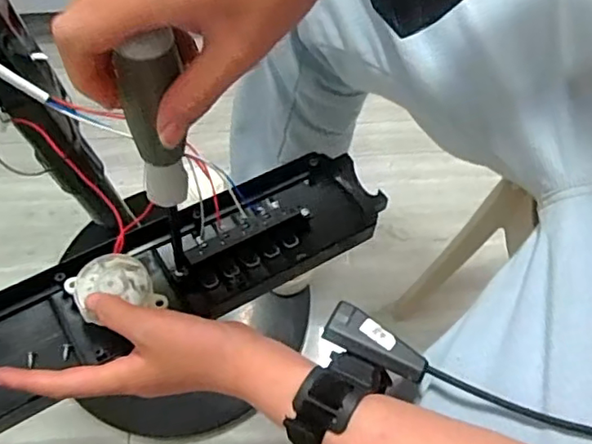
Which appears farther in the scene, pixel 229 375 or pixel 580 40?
pixel 580 40

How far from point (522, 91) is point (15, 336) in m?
0.41

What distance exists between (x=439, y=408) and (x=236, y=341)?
141 millimetres

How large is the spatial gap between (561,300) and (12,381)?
13.94 inches

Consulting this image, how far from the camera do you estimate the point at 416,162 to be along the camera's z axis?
107.9 centimetres

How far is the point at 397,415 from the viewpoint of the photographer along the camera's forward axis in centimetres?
34.2

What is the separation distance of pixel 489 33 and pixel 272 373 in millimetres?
308

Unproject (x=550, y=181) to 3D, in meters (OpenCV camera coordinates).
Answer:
(0.185, -0.029, 0.432)

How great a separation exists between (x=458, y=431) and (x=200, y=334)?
0.537ft

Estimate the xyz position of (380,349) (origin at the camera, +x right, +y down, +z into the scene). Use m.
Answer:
(0.054, 0.082, 0.377)

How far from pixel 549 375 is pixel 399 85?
0.28m

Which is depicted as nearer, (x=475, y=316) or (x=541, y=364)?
(x=541, y=364)

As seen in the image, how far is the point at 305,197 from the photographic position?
0.52 meters

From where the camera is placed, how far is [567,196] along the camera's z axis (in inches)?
16.46

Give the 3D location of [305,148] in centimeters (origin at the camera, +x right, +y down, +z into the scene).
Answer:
(1.2, -8.6, 72.1)

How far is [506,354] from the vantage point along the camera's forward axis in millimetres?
386

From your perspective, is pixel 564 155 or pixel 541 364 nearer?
pixel 541 364

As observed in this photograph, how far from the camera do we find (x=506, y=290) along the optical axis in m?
0.42

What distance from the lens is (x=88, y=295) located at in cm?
40.1

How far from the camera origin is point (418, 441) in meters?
0.32

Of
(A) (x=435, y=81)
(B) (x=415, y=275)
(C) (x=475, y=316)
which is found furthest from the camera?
(B) (x=415, y=275)

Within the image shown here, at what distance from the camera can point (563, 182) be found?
0.42 metres

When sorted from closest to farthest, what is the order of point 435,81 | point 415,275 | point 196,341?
point 196,341 → point 435,81 → point 415,275
